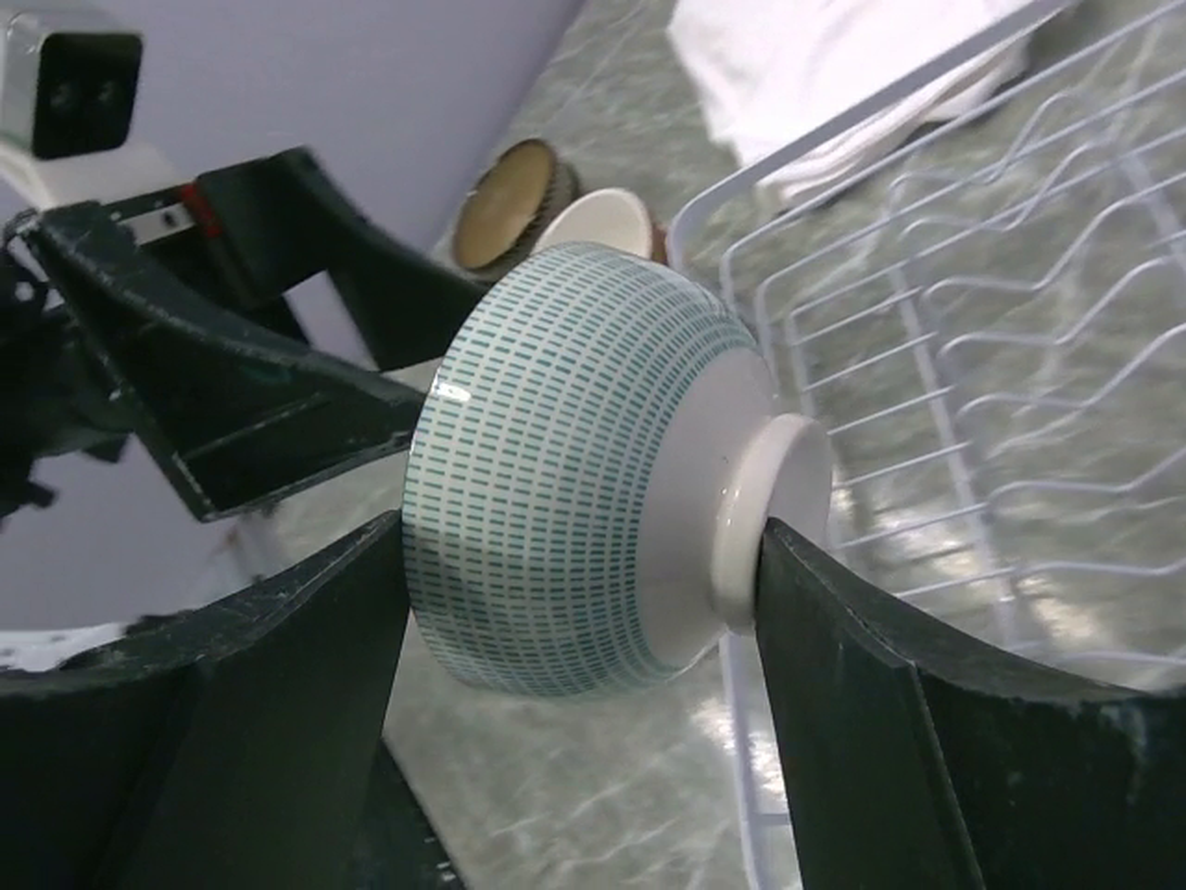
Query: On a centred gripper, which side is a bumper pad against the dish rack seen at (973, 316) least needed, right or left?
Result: Left
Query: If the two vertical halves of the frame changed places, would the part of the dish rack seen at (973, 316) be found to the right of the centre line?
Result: No
